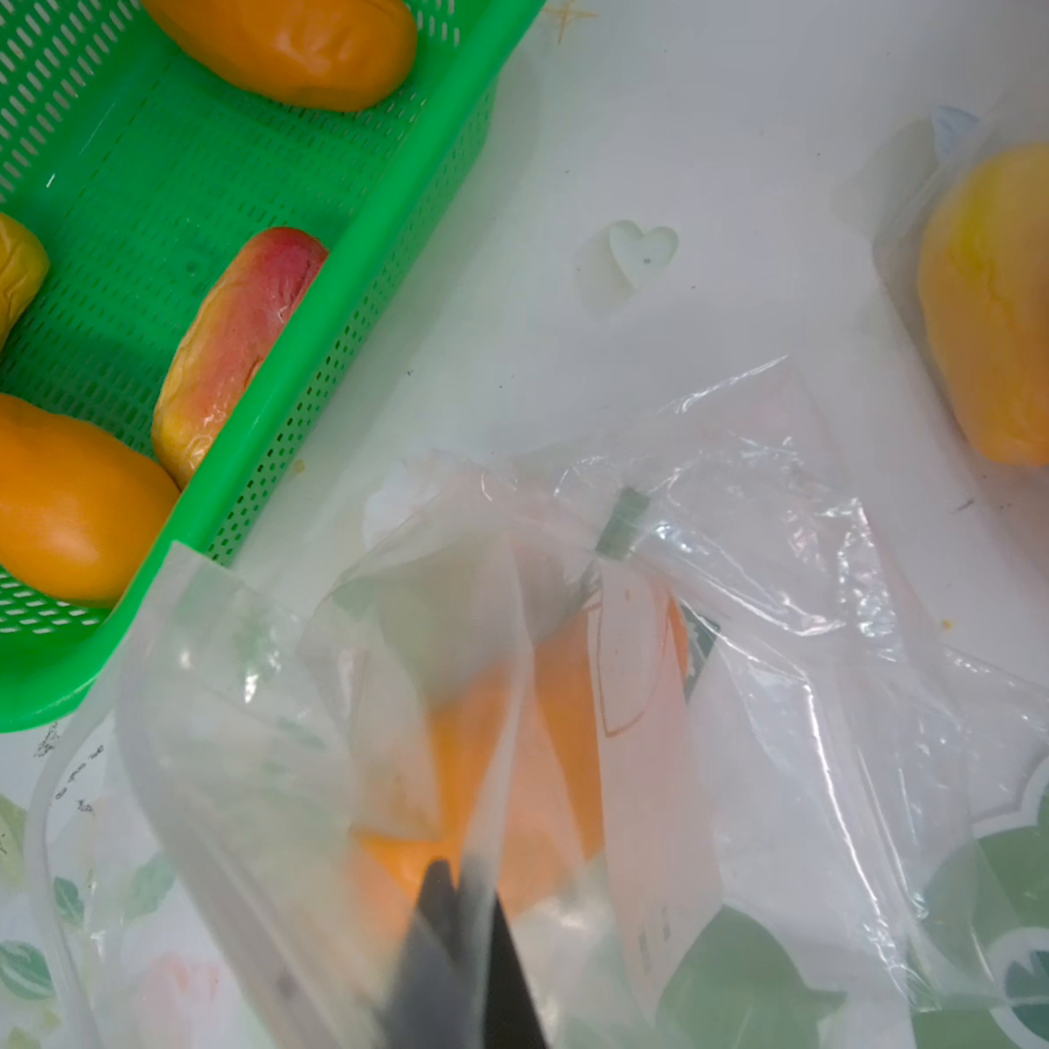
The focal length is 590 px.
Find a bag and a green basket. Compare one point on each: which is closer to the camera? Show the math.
Bag: pixel (764, 762), depth ~ 24.6 cm
Green basket: pixel (30, 107), depth ~ 29.6 cm
Compare the depths: 24.6 < 29.6
Closer to the camera: bag
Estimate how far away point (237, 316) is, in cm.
24.3
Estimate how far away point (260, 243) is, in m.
0.25
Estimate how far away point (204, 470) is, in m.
0.19
